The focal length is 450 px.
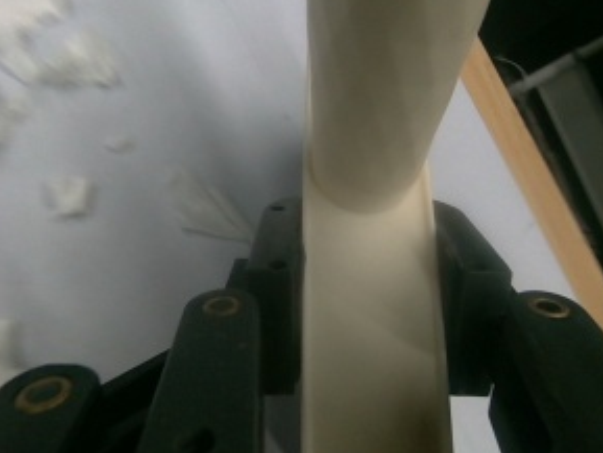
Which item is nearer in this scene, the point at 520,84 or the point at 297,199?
the point at 297,199

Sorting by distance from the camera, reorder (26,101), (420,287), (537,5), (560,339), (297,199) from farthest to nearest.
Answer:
1. (537,5)
2. (26,101)
3. (297,199)
4. (420,287)
5. (560,339)

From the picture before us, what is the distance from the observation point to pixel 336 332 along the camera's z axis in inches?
3.29

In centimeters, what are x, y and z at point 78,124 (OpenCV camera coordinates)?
(-6.9, -3.2, 14.3)

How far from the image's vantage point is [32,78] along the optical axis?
0.454 ft

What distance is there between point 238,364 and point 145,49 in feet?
0.453

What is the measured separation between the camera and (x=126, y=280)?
138 millimetres

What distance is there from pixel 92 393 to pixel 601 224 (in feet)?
5.377

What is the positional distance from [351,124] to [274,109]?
4.46 inches

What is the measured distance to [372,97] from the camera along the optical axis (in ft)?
0.248

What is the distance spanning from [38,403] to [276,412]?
101mm

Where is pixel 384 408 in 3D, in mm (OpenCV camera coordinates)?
(14, 31, 77)

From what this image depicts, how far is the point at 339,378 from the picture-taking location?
7.9 centimetres

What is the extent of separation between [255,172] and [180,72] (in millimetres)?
46

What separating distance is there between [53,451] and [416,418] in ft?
0.176

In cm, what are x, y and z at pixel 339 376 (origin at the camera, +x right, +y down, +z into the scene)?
(0.7, 2.6, 7.9)

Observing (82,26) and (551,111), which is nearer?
(82,26)

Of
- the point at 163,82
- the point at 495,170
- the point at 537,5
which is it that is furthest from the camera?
the point at 537,5

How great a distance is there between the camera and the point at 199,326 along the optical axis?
2.74 inches

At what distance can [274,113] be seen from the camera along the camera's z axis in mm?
189

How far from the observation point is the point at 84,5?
15.5 cm

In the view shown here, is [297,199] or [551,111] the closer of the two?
[297,199]

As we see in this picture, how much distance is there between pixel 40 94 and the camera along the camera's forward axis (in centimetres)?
13.9
